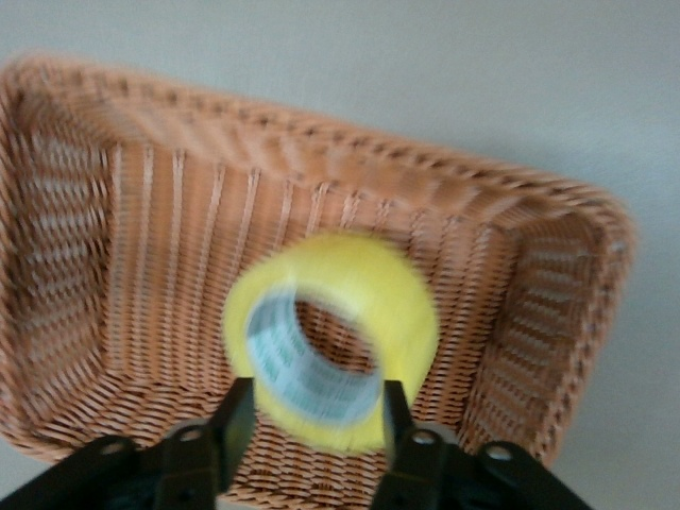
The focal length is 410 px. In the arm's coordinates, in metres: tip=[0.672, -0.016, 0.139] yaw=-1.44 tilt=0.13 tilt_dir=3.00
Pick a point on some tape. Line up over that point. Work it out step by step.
Tape: pixel (353, 275)
Spot straight below the gripper: (335, 309)
Offset right in the picture ≈ 0.015 m
Offset up in the picture ≈ 0.043 m
Picture right, in the arm's axes = (cos(yaw), sin(yaw)) = (cos(-1.44), sin(-1.44)) = (0.130, -0.991)
Picture up, in the arm's axes = (-sin(yaw), cos(yaw)) = (0.991, 0.130)
Move = offset right × picture right + offset up × picture up = 0.015 × (0.130, -0.991) + 0.043 × (0.991, 0.130) = (0.045, -0.009) m
New position = tip + move = (0.672, -0.016) + (0.045, -0.009) = (0.717, -0.025) m
Length of the move = √(0.045² + (-0.009)²) = 0.046 m
Lined up to begin with (within 0.02 m)? 0.046 ≥ 0.02, so no
